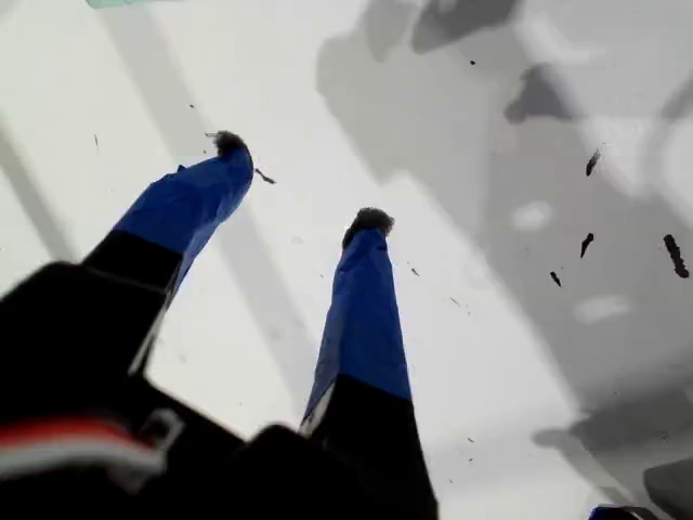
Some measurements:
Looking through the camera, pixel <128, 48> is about 0.212 m away.
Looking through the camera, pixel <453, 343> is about 0.210 m away.
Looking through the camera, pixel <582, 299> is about 0.174 m away.
